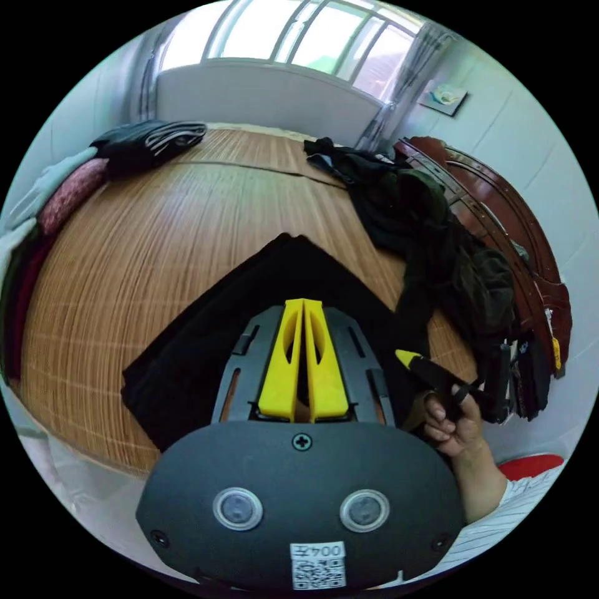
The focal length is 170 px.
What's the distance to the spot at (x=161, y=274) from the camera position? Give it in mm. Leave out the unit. 270
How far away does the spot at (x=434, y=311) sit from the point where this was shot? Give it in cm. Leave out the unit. 47.6
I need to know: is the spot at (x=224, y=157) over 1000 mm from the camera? No
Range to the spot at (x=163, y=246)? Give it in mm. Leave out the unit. 295
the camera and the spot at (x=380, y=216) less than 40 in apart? Yes
